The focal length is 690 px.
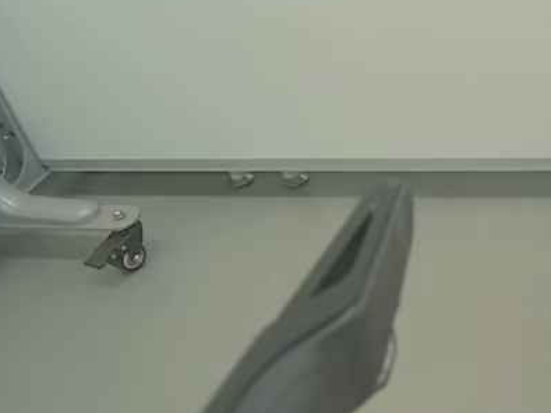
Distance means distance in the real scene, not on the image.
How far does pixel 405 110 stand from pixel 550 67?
0.199 m

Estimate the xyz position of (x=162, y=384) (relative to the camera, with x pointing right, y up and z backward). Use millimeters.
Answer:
(-114, -193, -848)

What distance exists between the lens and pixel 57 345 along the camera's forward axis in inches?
37.79

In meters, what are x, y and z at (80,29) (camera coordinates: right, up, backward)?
(-0.240, 0.228, -0.990)

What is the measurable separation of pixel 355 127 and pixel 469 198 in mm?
187

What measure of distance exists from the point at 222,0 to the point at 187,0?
0.149 feet

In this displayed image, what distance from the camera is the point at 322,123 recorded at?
936 mm

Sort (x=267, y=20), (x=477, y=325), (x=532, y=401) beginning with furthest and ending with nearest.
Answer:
(x=267, y=20) → (x=477, y=325) → (x=532, y=401)

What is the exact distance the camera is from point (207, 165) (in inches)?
41.77

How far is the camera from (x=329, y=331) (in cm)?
8.7

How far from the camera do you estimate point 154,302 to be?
0.966 m

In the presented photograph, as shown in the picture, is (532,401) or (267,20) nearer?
(532,401)

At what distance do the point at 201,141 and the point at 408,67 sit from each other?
33.0cm

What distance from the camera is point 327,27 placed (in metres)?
0.843

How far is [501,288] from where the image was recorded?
786 millimetres

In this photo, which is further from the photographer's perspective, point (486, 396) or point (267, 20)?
point (267, 20)

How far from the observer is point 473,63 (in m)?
0.794

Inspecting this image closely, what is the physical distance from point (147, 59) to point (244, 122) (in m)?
0.143

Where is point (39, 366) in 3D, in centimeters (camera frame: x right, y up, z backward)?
(-25.7, -18.1, -93.8)

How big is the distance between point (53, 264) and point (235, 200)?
0.813ft

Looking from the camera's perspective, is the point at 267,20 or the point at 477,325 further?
the point at 267,20

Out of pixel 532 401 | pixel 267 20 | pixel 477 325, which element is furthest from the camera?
pixel 267 20

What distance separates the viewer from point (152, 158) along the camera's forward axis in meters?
1.088
